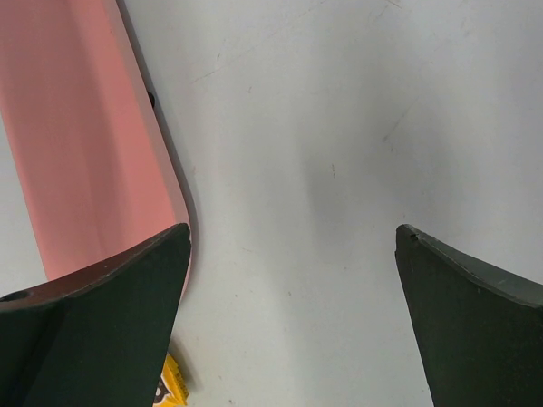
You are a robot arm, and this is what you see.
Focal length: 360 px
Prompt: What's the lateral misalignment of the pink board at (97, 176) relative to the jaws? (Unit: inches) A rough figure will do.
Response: Left by 6 in.

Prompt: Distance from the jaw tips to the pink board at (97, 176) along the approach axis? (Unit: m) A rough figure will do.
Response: About 0.12 m.

